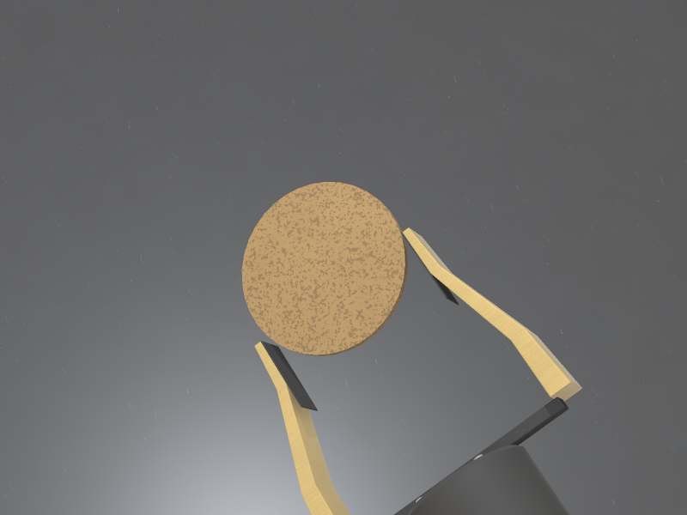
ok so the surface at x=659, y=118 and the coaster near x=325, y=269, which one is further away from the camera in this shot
the surface at x=659, y=118
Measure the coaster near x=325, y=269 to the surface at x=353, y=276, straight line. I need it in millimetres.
about 16 mm
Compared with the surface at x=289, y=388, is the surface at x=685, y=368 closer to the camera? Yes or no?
no
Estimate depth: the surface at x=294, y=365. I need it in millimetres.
about 1548 mm
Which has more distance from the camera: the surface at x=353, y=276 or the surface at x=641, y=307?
the surface at x=641, y=307
